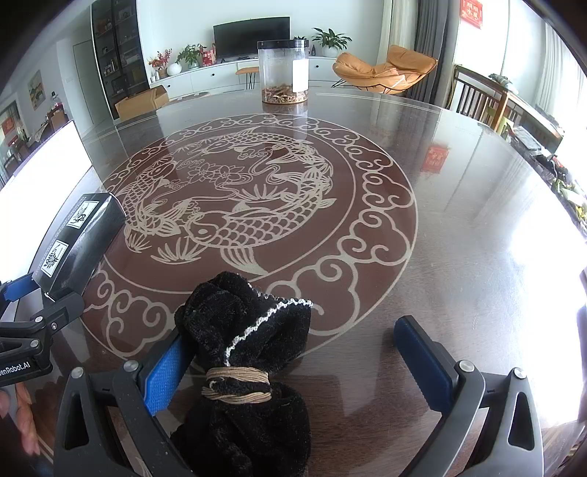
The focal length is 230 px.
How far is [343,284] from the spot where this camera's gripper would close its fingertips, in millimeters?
32

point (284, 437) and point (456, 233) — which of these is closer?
point (284, 437)

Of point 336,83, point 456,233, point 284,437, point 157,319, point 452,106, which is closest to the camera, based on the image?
point 284,437

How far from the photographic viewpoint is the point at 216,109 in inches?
12.79

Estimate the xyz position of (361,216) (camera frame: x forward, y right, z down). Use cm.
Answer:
(16.3, 4.9, -2.7)

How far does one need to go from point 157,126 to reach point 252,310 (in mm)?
411

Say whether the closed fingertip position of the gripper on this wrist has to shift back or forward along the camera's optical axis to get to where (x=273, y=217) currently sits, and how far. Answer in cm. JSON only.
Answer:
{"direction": "forward", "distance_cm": 3.3}

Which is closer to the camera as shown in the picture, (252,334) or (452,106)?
(252,334)

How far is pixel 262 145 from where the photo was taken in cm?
22.8

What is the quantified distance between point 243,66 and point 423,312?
9.405 ft

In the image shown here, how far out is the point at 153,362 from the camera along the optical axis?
68 mm

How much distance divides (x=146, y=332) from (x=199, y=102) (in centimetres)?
46.3

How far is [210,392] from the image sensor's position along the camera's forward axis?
0.226ft

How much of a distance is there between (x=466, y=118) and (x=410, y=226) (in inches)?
21.47

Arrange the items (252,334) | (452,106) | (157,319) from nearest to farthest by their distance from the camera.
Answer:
(252,334), (157,319), (452,106)

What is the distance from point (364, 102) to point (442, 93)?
89.10 inches

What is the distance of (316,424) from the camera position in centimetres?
8.5

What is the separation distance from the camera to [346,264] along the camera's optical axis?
0.456 feet

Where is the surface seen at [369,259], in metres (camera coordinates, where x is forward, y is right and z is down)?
(0.141, 0.047, 0.004)

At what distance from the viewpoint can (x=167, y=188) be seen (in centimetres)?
19.0

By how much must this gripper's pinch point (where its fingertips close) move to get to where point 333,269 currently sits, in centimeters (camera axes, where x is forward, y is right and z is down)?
(0.7, 2.1, -2.6)

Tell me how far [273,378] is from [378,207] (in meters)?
0.142

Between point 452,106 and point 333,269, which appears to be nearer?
point 333,269

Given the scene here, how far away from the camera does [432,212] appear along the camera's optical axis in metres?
0.168

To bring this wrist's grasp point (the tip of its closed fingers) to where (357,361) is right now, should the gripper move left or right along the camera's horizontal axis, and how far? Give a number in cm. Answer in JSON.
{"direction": "right", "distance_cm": 3.0}

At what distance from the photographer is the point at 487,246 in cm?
14.7

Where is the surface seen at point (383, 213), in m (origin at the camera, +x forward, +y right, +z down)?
(0.166, 0.068, -0.031)
